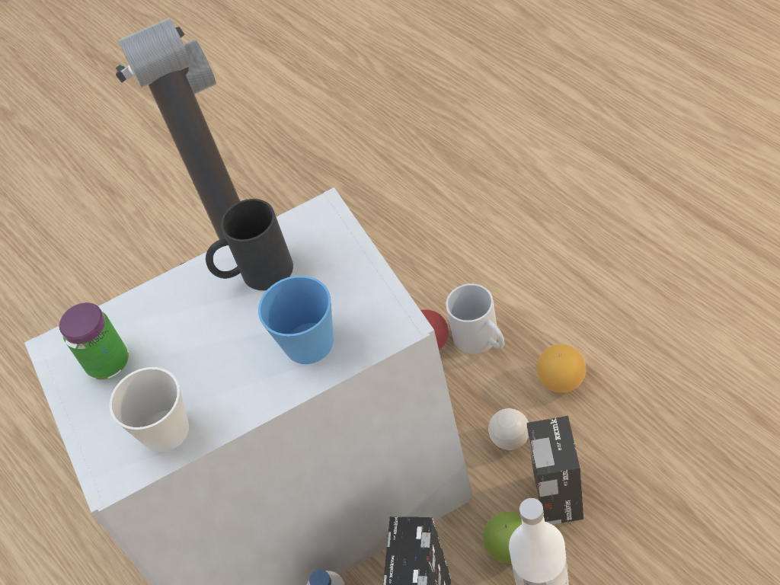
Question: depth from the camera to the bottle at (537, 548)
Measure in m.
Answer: It's roughly 1.54 metres from the lens.

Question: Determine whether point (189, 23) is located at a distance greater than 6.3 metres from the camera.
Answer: no

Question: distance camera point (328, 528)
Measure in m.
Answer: Maybe 1.69 metres.

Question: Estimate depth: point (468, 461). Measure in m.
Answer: That's 1.88 metres.

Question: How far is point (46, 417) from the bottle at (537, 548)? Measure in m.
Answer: roughly 0.98 metres

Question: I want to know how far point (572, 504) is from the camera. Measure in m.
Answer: It's 1.75 metres away.

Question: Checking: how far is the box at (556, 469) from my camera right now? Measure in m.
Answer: Roughly 1.66 metres.

